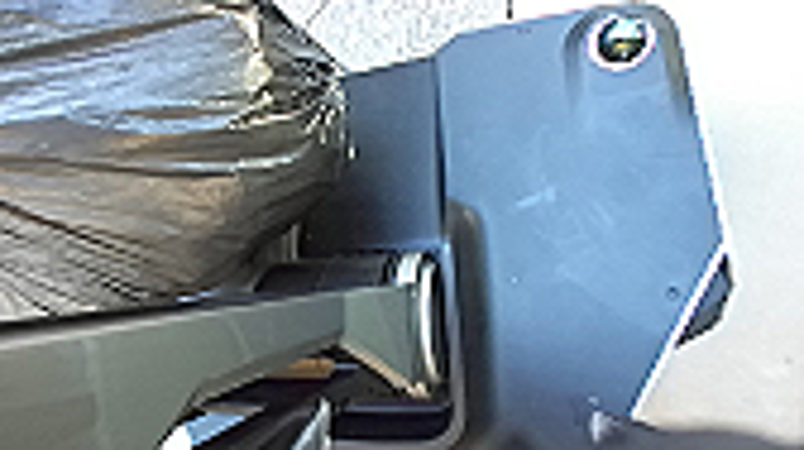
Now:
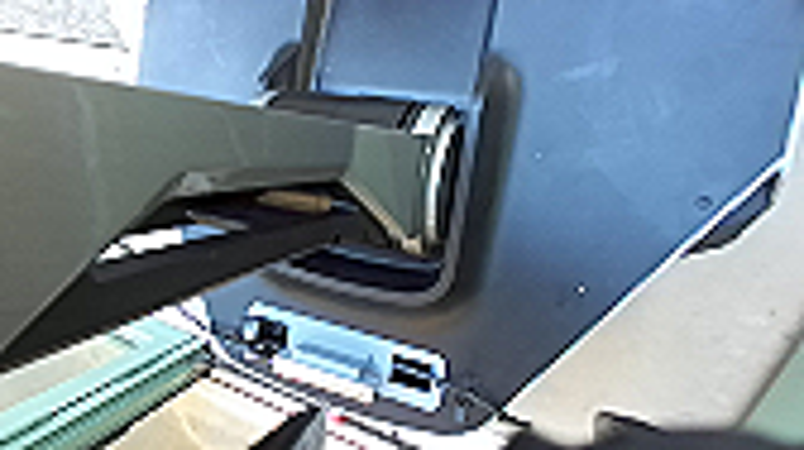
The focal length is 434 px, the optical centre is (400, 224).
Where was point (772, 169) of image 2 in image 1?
[720, 253]
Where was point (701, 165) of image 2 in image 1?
[657, 260]
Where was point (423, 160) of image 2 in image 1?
[411, 307]
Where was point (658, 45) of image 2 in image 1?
[586, 168]
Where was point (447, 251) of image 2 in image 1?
[452, 388]
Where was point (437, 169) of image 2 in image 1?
[426, 312]
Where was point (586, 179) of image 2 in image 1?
[562, 293]
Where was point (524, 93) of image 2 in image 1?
[486, 227]
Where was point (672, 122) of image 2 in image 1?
[620, 228]
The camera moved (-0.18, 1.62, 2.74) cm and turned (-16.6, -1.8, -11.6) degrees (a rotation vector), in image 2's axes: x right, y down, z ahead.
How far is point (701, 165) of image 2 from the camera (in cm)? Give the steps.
In image 1: (657, 260)
Lens distortion: small
With the camera's turn undone = (657, 260) rotated by (16.6, 1.8, 11.6) degrees = (676, 187)
Shift in x = 676 - 701 = -25 px
Pixels from centre = 676 - 400 = 276 px
Depth = (focal length × move right - pixels from centre × move ahead) / shift = (434 × (-0.18) - 276 × 2.74) / (-25) = (-78.12 - 756.24) / (-25) = -834.36 / (-25) = 33.4 cm
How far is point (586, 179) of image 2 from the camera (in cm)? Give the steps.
In image 1: (562, 293)
Lens distortion: small
With the camera's turn undone = (562, 293) rotated by (16.6, 1.8, 11.6) degrees = (571, 200)
Shift in y = 200 - 179 = 21 px
Pixels from centre = 200 - 224 = -24 px
Depth = (focal length × move down - pixels from centre × move ahead) / shift = (434 × 1.62 - (-24) × 2.74) / 21 = (703.08 - (-65.76)) / 21 = 768.84 / 21 = 36.6 cm
